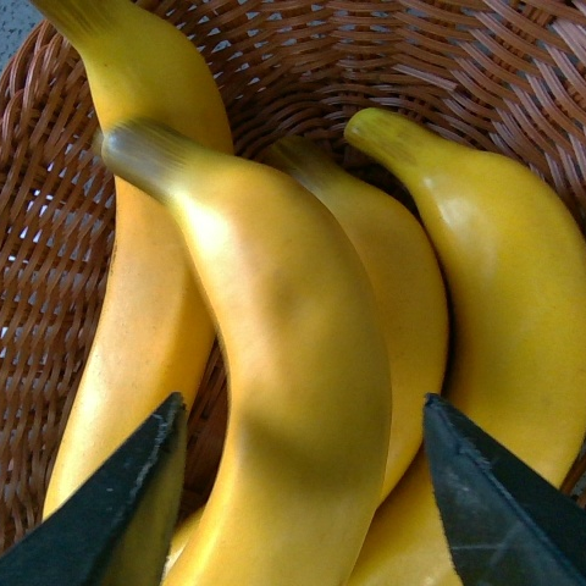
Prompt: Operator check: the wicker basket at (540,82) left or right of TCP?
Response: Right

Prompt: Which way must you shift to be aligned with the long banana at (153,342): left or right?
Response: Left

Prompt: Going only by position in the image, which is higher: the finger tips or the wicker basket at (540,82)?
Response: The wicker basket at (540,82)

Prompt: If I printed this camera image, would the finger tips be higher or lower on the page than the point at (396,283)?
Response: Lower

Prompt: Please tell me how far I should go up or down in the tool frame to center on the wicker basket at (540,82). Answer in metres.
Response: Up 0.054 m

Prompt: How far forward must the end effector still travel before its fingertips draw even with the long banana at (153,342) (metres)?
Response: About 0.042 m

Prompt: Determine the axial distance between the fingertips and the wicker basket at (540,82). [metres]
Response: About 0.074 m

